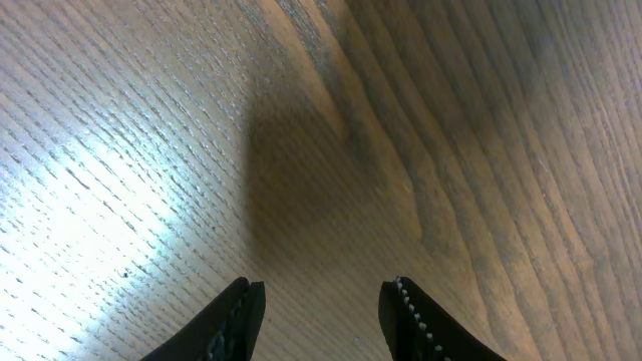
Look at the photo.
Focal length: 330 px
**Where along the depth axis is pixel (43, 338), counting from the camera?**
Roughly 12.2 centimeters.

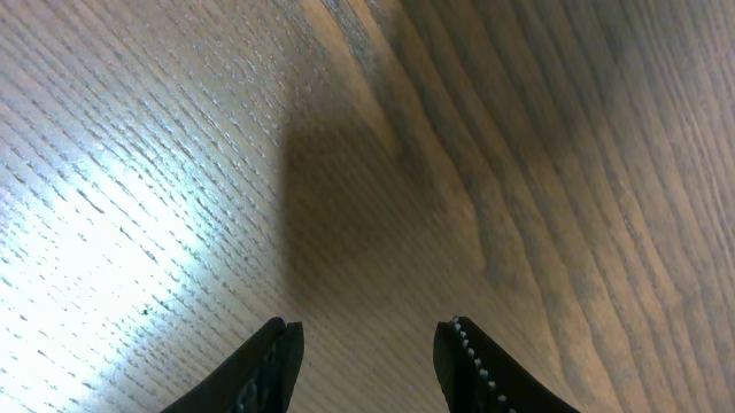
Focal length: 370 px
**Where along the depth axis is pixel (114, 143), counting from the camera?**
Roughly 10.7 centimeters.

